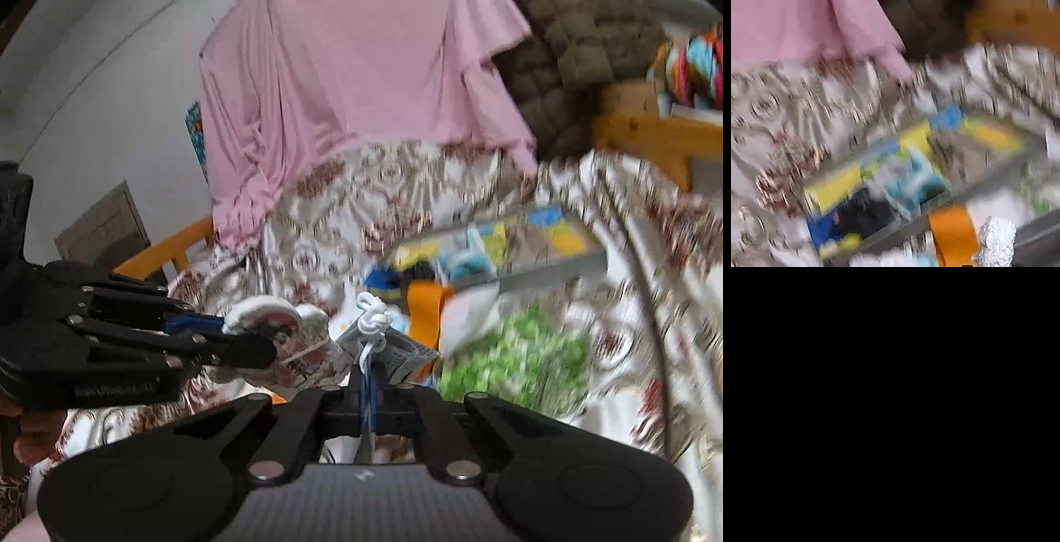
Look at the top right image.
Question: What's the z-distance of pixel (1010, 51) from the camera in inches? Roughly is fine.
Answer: 27

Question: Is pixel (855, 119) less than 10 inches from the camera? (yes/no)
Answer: No.

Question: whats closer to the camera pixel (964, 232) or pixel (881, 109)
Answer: pixel (964, 232)

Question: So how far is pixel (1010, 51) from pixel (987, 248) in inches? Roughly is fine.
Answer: 24

